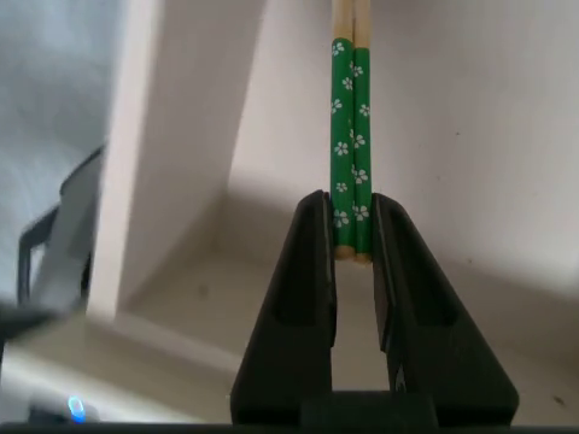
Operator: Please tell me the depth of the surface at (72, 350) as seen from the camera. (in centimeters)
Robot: 23.3
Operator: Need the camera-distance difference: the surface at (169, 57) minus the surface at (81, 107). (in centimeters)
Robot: -56.4
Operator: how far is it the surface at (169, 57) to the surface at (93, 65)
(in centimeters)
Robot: 64.0
